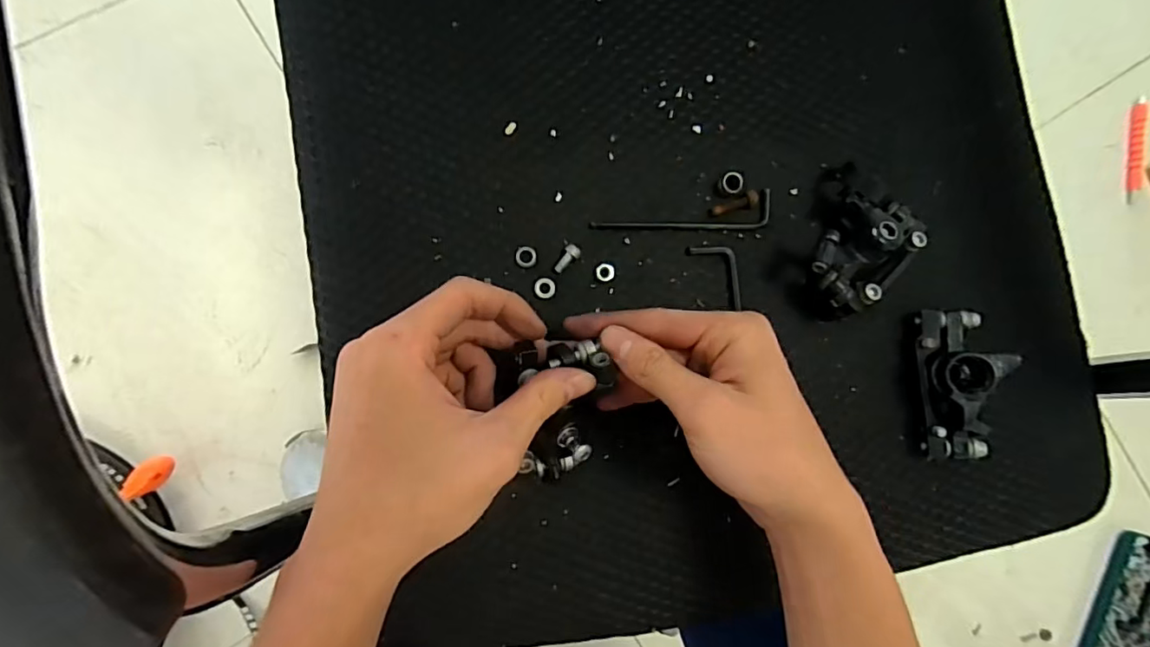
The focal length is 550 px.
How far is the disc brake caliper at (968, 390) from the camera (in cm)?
31.6
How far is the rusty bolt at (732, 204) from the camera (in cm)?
32.9
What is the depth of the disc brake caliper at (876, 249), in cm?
31.8
